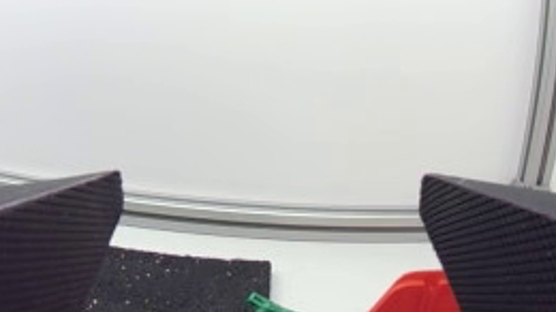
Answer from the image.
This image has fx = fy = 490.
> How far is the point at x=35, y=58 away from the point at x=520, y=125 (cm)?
70.4 cm
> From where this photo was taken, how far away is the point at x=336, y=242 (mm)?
647 mm
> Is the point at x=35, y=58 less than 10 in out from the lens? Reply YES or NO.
NO
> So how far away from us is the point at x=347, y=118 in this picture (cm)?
64.4 cm
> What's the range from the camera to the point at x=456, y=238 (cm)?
9.0 cm
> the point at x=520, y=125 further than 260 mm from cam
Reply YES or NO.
YES
